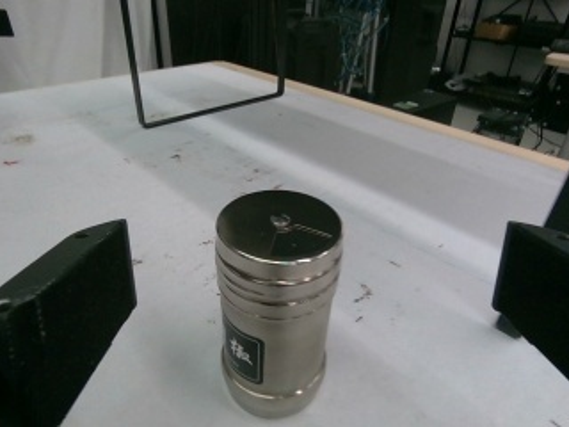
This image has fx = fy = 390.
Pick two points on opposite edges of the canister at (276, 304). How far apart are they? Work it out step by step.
Real span ≈ 3.6 cm
Opposite edges: (221, 304), (331, 304)
Span in pixels = 331 - 221 = 110 px
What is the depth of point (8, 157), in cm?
33.2
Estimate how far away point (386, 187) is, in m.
0.31
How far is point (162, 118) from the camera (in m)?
0.43
